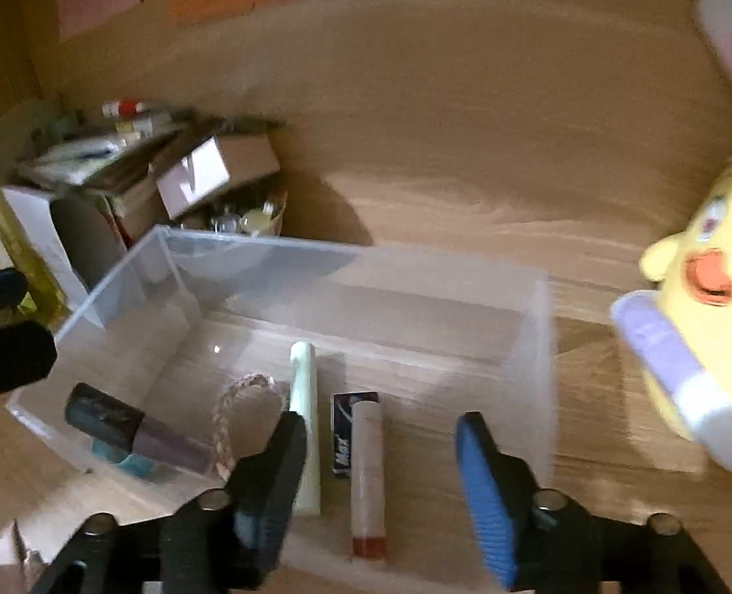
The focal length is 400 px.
### How far is pixel 239,536 from me, looking through this camera (cm)?
6.6 cm.

### Depth of pixel 490,380 from the viewer (cm)?
23.6 cm.

### From this vantage point, how far off is pixel 246,356 (cm)?
26.7 cm.

### Based on this photo, what's the distance between pixel 336,587 and pixel 601,274 (cm)?
28.7 cm.

### I want the depth gap: how far behind pixel 336,587 is pixel 415,275 (cm)?
6.3 cm.

### Between pixel 535,527 and pixel 601,274, which is at greater depth?
Pixel 601,274.

